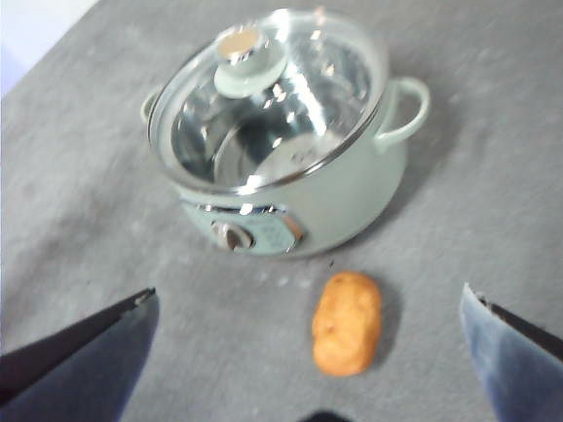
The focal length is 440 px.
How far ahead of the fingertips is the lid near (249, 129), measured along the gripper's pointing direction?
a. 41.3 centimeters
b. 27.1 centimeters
a

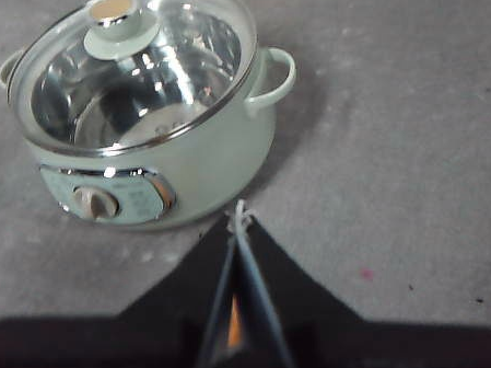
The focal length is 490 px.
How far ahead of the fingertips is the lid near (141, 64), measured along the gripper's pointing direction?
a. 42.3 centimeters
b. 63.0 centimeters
a

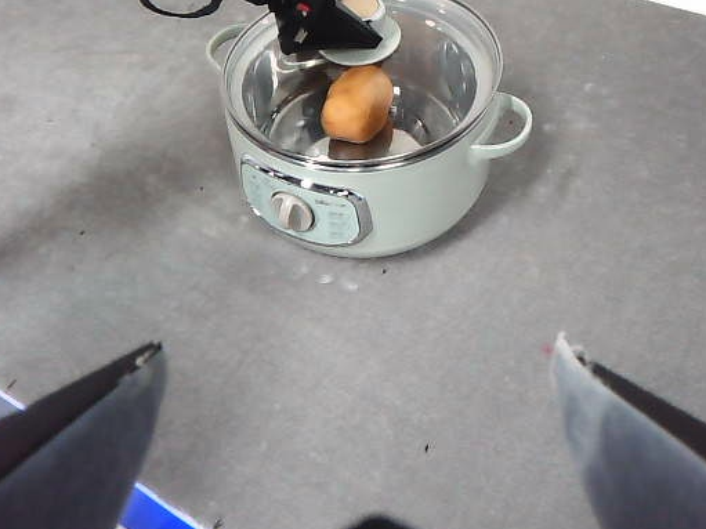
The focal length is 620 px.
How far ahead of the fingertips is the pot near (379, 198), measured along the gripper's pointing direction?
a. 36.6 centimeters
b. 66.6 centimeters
a

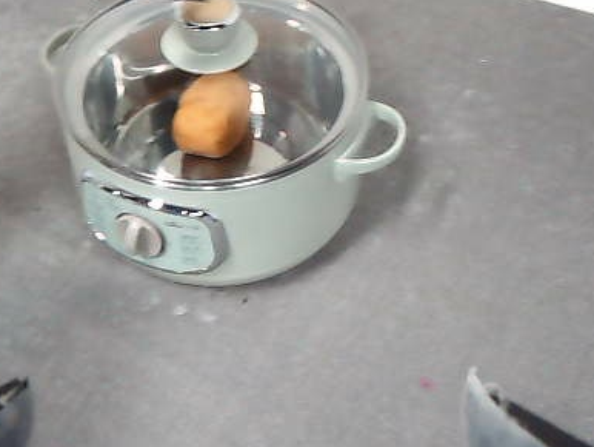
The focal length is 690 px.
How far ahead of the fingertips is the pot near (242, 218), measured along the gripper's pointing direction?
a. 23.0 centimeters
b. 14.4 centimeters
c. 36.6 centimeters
c

